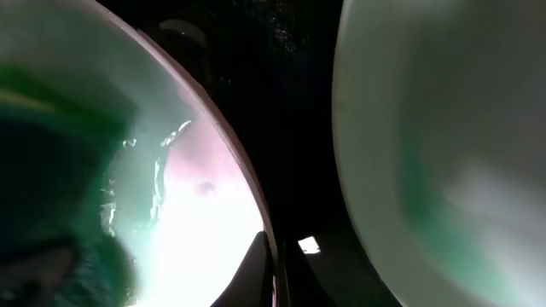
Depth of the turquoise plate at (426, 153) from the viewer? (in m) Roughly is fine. That's 0.08m.
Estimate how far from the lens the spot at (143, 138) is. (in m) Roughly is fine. Looks like 0.10m.
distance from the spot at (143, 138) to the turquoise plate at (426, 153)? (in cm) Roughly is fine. approx 9cm
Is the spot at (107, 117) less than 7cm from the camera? no
